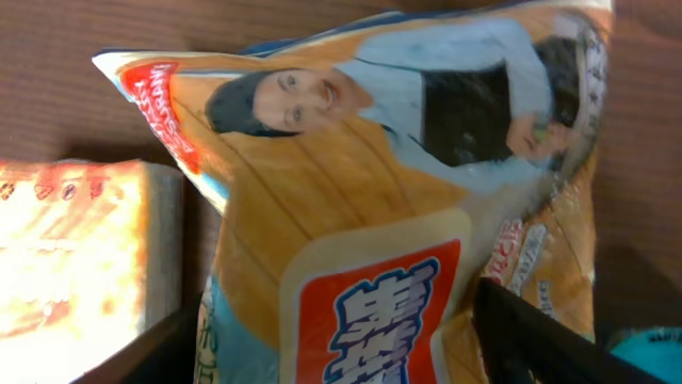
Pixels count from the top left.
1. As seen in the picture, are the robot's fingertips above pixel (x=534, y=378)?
Yes
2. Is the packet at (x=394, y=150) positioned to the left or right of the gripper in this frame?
Right
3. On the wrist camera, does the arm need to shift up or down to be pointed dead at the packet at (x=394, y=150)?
Up
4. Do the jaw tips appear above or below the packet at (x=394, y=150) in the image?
Below
